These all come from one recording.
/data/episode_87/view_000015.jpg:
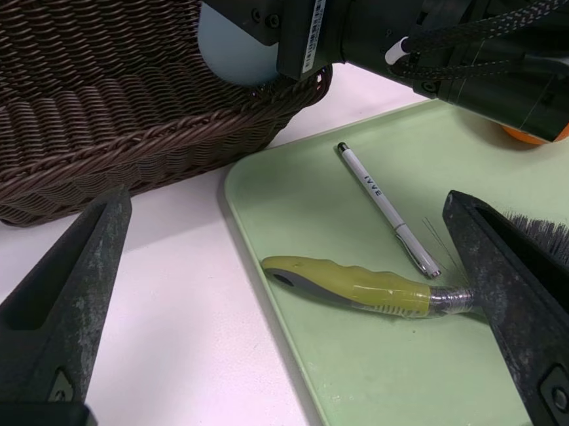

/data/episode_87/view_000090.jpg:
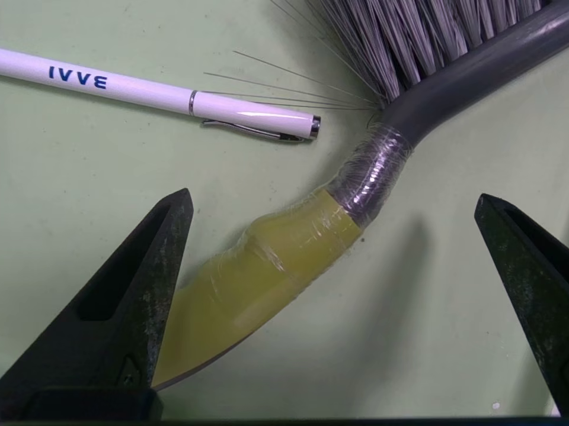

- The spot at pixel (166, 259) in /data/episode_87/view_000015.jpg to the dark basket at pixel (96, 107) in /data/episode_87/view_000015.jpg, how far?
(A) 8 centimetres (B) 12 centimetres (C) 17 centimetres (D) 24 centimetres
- (C)
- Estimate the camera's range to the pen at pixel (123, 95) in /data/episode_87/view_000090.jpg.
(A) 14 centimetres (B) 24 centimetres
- (A)
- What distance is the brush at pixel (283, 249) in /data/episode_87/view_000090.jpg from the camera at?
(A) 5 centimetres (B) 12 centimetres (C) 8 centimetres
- (B)
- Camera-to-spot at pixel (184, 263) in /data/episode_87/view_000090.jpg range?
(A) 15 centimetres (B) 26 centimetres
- (A)
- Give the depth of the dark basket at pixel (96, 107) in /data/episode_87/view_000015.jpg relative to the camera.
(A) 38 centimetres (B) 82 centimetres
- (A)
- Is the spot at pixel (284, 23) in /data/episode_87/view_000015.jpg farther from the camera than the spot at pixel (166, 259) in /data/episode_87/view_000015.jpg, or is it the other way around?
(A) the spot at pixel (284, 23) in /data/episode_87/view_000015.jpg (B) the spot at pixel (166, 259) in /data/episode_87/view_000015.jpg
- (B)
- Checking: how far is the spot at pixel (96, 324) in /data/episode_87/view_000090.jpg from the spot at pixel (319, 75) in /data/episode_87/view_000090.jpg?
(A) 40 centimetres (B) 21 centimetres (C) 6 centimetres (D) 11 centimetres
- (D)
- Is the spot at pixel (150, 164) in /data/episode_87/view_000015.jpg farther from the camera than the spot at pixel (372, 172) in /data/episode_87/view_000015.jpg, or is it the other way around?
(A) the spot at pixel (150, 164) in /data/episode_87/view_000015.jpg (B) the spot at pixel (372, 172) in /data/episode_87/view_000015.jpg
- (B)
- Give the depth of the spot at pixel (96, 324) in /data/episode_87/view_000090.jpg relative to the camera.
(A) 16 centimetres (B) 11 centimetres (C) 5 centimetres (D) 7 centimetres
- (D)
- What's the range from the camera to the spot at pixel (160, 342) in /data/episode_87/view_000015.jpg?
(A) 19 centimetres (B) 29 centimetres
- (B)
